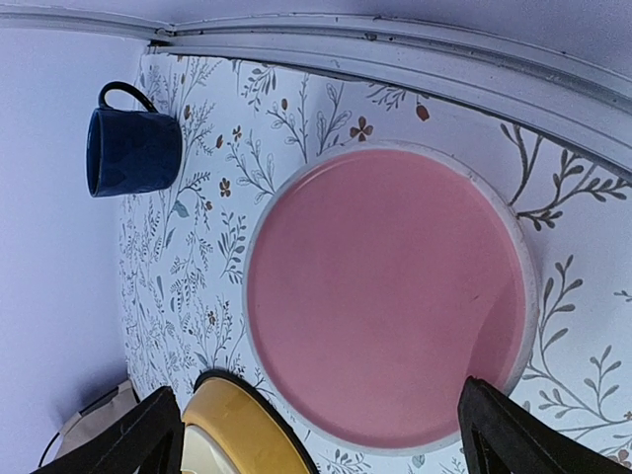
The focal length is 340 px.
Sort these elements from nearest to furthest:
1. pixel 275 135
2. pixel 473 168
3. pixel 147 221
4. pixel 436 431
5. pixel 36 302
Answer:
pixel 436 431 → pixel 473 168 → pixel 275 135 → pixel 147 221 → pixel 36 302

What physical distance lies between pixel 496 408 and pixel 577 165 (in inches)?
3.76

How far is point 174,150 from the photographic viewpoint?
11.97 inches

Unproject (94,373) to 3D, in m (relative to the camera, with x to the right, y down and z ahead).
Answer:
(-0.519, 0.322, 0.617)

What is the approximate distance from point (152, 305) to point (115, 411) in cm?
38.1

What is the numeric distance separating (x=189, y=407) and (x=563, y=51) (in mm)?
404

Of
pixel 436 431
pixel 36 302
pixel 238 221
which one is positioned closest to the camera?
pixel 436 431

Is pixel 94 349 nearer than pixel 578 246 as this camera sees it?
No

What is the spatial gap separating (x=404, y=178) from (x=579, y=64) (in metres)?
0.123

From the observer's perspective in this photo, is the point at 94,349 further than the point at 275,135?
Yes

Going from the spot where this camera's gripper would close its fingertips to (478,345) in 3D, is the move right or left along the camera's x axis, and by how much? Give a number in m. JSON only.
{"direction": "right", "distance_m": 0.051}

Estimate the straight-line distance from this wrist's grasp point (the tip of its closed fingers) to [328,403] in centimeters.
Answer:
3.6

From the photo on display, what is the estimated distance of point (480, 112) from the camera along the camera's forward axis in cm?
12.7

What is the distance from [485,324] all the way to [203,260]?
0.850 feet

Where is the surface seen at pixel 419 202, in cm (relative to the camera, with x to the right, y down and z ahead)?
(3.4, -1.1, 11.0)

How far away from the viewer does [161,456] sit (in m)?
0.079

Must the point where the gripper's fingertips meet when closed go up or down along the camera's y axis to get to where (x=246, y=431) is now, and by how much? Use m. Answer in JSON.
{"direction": "down", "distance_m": 0.113}

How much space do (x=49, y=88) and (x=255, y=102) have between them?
0.391 m

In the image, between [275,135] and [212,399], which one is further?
[212,399]

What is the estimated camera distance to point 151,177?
0.978 feet

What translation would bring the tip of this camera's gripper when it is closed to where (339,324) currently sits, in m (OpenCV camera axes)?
(0.007, -0.018, 0.033)

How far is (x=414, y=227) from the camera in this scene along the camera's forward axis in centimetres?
11.2

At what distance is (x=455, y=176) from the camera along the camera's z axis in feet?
0.338

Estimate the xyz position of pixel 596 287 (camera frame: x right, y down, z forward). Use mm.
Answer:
(111, 21, 101)

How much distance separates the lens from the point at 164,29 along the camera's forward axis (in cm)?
41.6

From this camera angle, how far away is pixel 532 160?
11.5 centimetres

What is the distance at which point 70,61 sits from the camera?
0.358m
